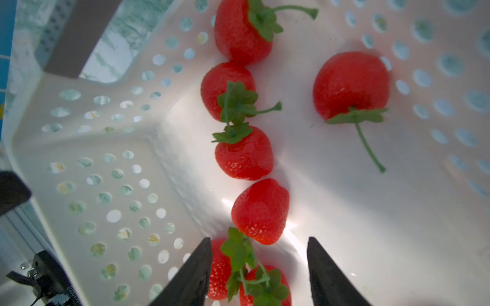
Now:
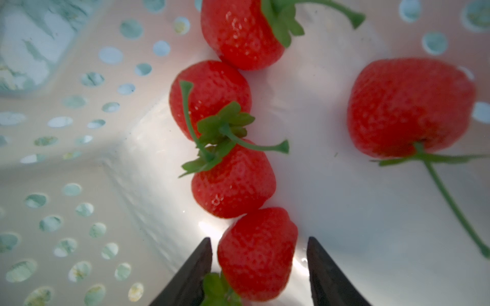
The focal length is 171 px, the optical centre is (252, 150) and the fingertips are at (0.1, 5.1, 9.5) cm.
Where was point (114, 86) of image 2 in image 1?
[158, 80]
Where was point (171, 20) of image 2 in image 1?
[196, 34]
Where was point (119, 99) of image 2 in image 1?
[160, 89]
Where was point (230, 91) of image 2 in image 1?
[239, 79]
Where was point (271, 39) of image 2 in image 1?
[259, 39]
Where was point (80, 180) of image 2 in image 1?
[132, 149]
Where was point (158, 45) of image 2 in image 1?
[187, 51]
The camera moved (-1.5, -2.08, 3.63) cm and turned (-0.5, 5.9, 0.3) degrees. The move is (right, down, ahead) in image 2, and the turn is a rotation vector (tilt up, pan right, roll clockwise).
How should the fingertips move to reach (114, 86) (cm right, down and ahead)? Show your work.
Match in image 1: (158, 80)
Lens distortion: small
Corrected for the turn = (158, 80) rotated by (0.5, -5.9, -0.3) degrees = (133, 74)
Shift in x = 133 - 114 = 19 px
Pixels from centre = 133 - 252 = -119 px
Depth = (focal length * move right - pixels from centre * move ahead) / shift = (171 * (-1.5) - (-119) * 3.63) / 19 = (-256.5 - (-431.97)) / 19 = 175.47 / 19 = 9.2 cm
Right of the camera ≈ -7.5 cm
Down from the camera ≈ -3.2 cm
Offset = (right, down, depth) - fingertips = (-7.5, -3.2, 9.2) - (0.1, 5.1, 9.5) = (-7.6, -8.3, -0.3) cm
Would closing now pinch that exact spot? no
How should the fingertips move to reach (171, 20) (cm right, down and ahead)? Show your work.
Match in image 1: (196, 34)
Lens distortion: small
Corrected for the turn = (196, 34) rotated by (0.5, -5.9, -0.3) degrees = (175, 27)
Shift in y = 27 - 20 = 7 px, too small to triangulate
Estimated depth ≈ 8.2 cm
Right of the camera ≈ -3.9 cm
Down from the camera ≈ -5.9 cm
Offset = (right, down, depth) - fingertips = (-3.9, -5.9, 8.2) - (0.1, 5.1, 9.5) = (-4.0, -11.0, -1.3) cm
Would closing now pinch that exact spot? no
